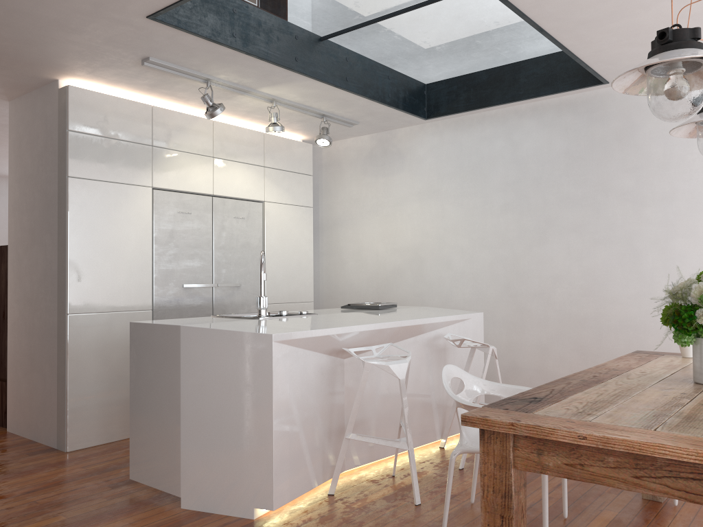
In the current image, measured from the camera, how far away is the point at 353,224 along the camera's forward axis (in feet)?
19.4

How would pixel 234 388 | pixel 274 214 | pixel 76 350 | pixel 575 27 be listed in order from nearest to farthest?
pixel 234 388
pixel 575 27
pixel 76 350
pixel 274 214

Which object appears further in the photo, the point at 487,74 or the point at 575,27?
the point at 487,74

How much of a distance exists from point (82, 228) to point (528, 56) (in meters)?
3.47

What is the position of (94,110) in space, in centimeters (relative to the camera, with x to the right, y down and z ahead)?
(-178, -106, 420)

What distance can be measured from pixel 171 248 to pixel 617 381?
3.42 meters

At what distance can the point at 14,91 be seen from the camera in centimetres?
441

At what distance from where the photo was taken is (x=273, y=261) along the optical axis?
549cm

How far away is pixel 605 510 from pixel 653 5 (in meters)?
2.53

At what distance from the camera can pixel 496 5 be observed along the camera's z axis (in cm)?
376

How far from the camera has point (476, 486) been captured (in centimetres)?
303

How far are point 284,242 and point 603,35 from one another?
10.4 ft

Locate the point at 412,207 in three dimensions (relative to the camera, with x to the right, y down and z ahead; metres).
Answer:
(0.55, -0.50, 5.49)

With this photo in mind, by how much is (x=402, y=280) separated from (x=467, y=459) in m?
2.08

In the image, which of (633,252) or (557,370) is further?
(557,370)

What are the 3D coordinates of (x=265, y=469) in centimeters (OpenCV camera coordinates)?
(-40, 96, 284)

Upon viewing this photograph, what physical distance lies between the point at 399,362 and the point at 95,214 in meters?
2.42

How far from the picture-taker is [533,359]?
4760 millimetres

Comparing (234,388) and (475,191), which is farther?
(475,191)

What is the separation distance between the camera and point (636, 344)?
429 centimetres

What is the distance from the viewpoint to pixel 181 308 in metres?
4.73

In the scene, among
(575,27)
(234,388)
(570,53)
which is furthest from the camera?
(570,53)

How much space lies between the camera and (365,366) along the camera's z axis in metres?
3.09
